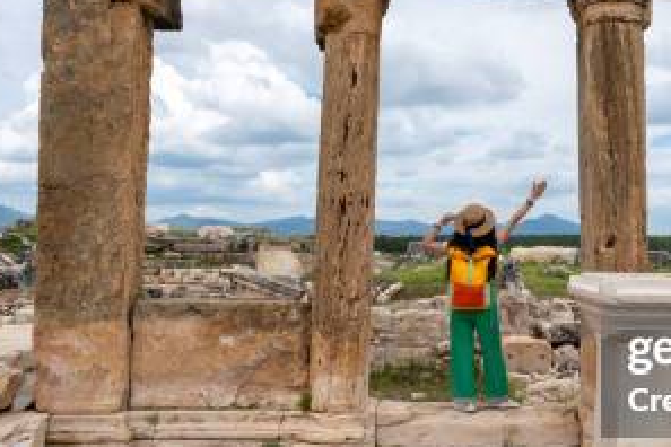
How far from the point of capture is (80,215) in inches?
234

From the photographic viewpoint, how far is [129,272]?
6.05 meters

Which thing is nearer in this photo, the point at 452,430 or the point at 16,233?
the point at 452,430

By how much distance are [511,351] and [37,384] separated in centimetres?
565

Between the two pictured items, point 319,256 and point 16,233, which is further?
point 16,233

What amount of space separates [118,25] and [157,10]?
1.26 feet

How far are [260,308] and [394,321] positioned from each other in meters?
4.87

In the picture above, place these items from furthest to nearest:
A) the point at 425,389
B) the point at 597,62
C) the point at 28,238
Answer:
the point at 28,238 → the point at 425,389 → the point at 597,62

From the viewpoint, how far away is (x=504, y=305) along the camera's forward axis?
11620 millimetres

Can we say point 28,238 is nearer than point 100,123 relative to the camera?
No

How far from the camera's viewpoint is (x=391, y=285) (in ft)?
49.1

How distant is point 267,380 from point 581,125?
3.02 metres

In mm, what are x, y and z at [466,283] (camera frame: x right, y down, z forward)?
(1029, 468, 6122)

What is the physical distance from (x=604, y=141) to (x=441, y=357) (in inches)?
212

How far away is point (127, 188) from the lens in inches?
235

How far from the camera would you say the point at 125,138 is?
593cm

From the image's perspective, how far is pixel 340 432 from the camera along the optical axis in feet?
18.4

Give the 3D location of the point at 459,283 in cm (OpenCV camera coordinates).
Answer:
(98, 47, 614)

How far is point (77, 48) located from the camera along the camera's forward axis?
5.97 metres

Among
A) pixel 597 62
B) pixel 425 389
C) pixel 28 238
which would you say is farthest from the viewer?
pixel 28 238

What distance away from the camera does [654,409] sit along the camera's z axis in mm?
4516

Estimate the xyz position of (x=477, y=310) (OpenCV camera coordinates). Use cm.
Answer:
(113, 69, 617)

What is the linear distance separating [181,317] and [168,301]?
154 millimetres
